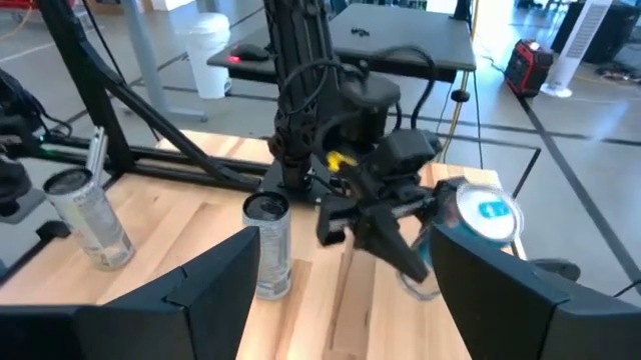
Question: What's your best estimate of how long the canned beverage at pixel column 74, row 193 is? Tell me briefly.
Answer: Roughly 16.0 cm.

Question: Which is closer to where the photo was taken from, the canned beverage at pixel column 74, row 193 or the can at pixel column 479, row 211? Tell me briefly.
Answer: The can, by the look of it.

